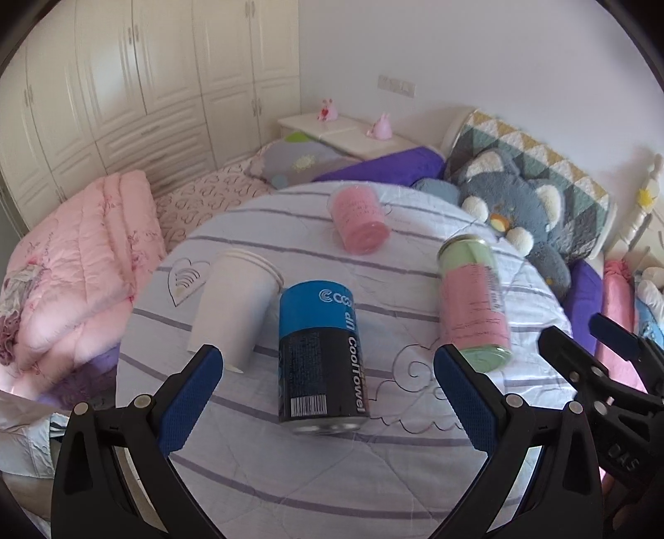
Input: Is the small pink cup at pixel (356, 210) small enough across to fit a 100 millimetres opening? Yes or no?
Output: Yes.
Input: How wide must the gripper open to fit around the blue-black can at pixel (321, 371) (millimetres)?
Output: About 59 millimetres.
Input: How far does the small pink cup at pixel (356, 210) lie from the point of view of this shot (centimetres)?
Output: About 27.6 centimetres.
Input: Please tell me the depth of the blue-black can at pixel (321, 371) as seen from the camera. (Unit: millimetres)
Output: About 155 millimetres.
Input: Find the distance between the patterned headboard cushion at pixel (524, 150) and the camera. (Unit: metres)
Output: About 0.626 metres.
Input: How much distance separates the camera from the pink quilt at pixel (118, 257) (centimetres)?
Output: About 57.9 centimetres.
